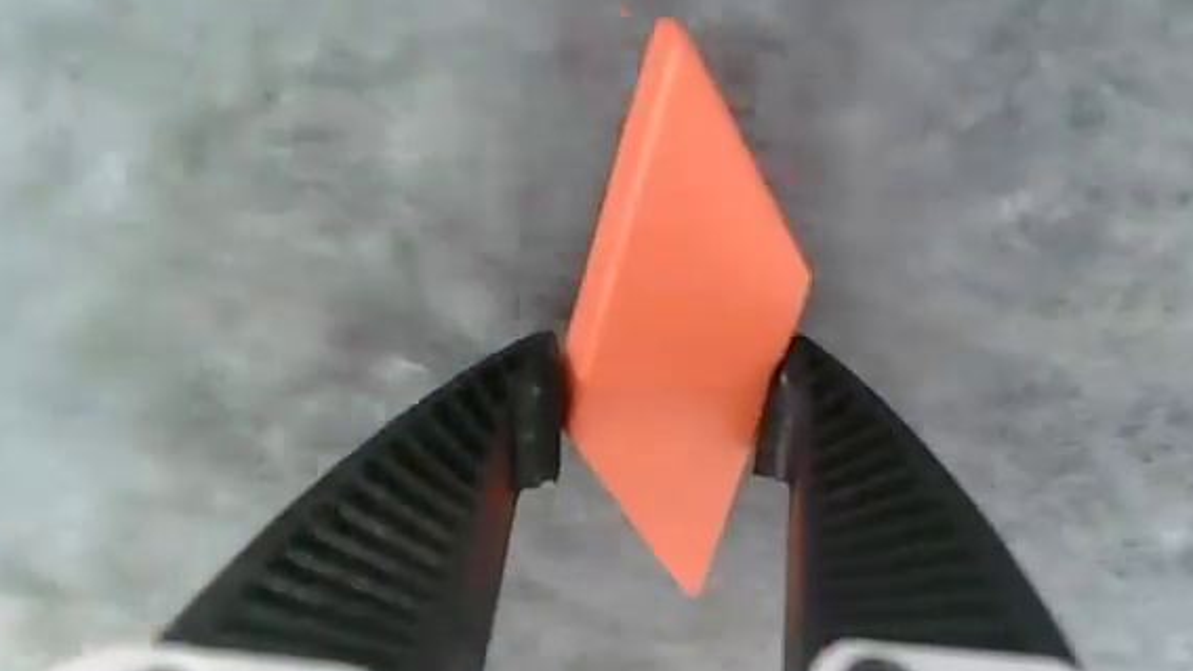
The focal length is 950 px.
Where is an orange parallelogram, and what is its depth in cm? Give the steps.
Position in the image: (693, 293)
Edges: (583, 281), (790, 337)
Size in the image = √((790 - 583)² + (337 - 281)²) = 214 px
True size ≈ 2.6 cm
Distance = focal length × true size / size in the image = 950 × 2.6 / 214 = 11.5 cm
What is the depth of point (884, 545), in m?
0.09
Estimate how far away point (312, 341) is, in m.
0.13
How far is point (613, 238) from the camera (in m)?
0.11
